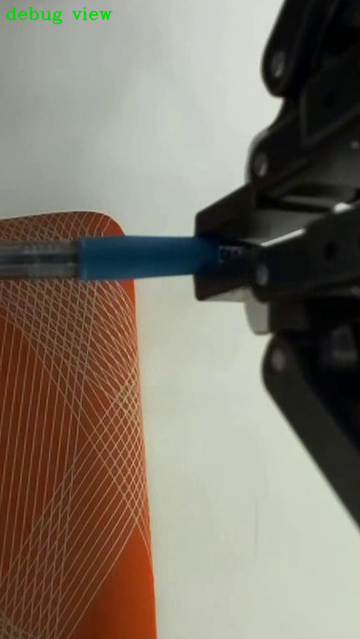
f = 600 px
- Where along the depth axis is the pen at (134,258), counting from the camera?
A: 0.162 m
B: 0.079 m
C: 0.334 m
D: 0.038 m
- A
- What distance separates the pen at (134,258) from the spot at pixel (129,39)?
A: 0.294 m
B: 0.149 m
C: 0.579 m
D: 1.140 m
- D
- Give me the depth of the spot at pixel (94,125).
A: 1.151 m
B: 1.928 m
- A
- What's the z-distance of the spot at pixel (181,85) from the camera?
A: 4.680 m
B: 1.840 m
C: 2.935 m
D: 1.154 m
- D
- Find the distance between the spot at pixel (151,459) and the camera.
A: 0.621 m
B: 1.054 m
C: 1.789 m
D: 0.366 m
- B
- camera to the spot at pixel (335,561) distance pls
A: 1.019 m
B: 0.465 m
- A
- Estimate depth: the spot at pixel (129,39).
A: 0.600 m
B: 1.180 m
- B
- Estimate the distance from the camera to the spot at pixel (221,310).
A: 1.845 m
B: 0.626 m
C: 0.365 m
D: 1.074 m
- D
